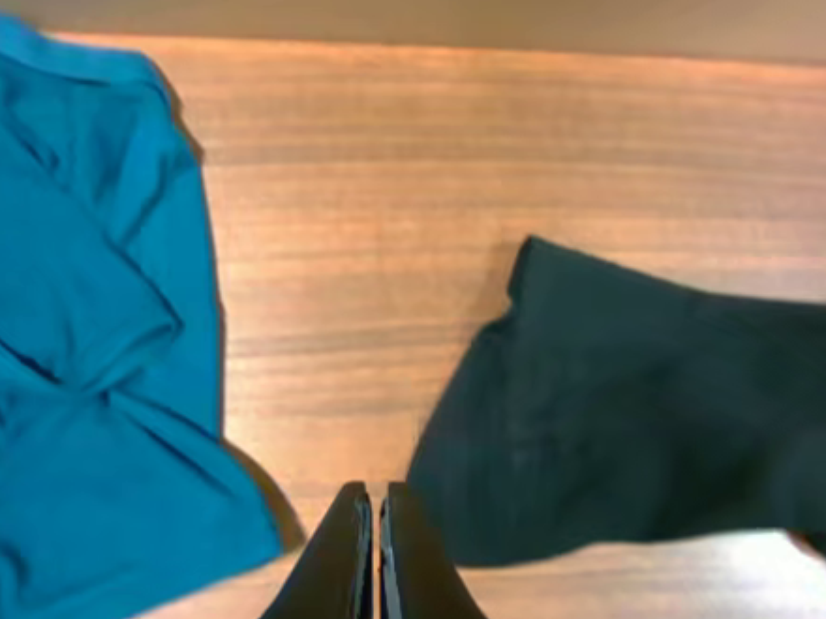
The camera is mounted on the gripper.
Q: Work out how far left or right the bright blue soft T-shirt seen at 19,494 is from the claw. Report lengths in cm. A rough figure will do. Positive means left.
A: 22
Q: How far does the black garment seen at 663,413 sit from the gripper fingertips? Report lengths in cm. A rough figure will do.
A: 37
Q: If the gripper moves 10 centimeters in the direction it points, is it still short of the bright blue soft T-shirt seen at 19,494, or not?
A: Yes
